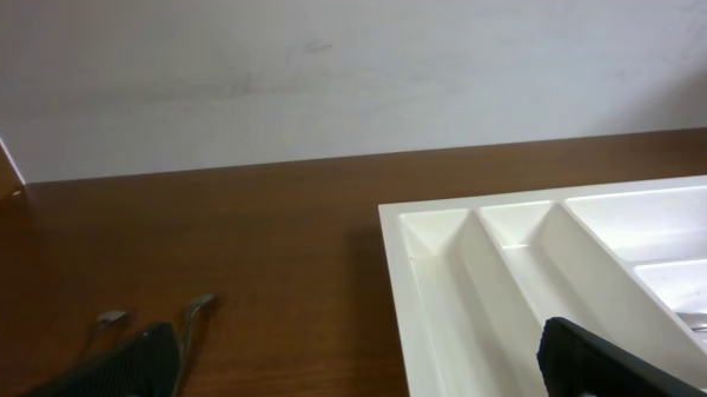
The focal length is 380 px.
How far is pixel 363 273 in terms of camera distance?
14.55 inches

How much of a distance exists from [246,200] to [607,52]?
1.850ft

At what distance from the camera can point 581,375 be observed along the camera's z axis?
77mm

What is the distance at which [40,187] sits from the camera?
0.62 m

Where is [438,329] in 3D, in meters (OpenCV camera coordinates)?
(0.069, 0.106, 0.307)

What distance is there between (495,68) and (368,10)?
0.20 meters

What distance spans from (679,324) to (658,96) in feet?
1.67

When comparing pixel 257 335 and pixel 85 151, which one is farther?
pixel 85 151

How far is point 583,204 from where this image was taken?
36.7 centimetres

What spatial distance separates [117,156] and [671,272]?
72.3cm

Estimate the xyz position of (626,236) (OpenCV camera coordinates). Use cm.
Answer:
(27.6, 3.8, 37.7)

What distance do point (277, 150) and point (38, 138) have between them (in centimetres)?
37.6

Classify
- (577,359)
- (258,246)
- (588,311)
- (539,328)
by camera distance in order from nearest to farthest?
(577,359), (539,328), (588,311), (258,246)

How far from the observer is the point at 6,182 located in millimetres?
615

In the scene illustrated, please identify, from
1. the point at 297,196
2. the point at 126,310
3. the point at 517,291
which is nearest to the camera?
the point at 517,291

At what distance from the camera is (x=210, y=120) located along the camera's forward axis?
59.7 cm

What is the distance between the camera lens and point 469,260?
0.36 m

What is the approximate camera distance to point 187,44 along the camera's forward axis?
0.55m

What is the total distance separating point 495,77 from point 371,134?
204 millimetres

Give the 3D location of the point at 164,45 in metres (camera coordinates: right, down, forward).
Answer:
(-0.268, -0.217, 0.548)

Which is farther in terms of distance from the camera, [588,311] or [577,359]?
[588,311]

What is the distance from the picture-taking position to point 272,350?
0.981ft

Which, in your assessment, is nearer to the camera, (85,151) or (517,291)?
(517,291)
